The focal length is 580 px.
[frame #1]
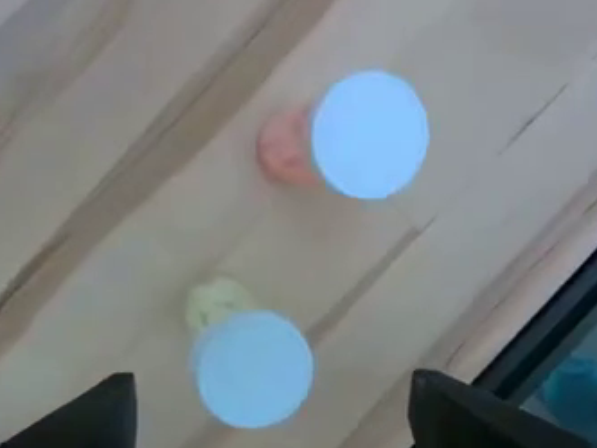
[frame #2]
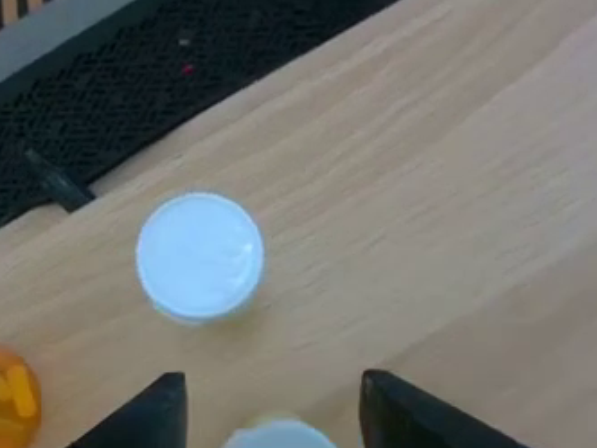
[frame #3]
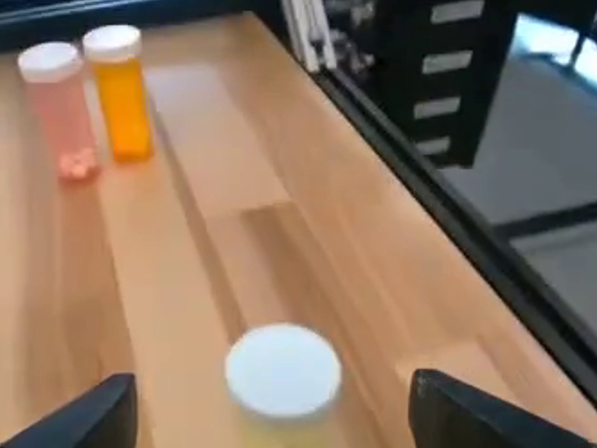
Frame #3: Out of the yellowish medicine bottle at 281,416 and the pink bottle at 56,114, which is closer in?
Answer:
Between the yellowish medicine bottle at 281,416 and the pink bottle at 56,114, the lens is nearest to the yellowish medicine bottle.
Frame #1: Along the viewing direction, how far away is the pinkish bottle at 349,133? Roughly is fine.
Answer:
The depth of the pinkish bottle at 349,133 is 125mm.
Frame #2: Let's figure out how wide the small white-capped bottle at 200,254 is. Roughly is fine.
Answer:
The span of the small white-capped bottle at 200,254 from edge to edge is 26mm.
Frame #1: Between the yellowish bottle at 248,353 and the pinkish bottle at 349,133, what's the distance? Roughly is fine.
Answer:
distance from the yellowish bottle at 248,353 to the pinkish bottle at 349,133 is roughly 59mm
